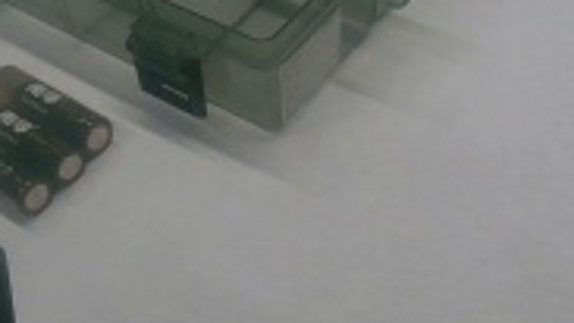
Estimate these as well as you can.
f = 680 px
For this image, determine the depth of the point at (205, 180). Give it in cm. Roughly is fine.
~23 centimeters
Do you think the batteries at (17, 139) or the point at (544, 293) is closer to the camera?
The point at (544, 293)
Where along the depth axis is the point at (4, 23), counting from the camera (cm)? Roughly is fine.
~29 centimeters
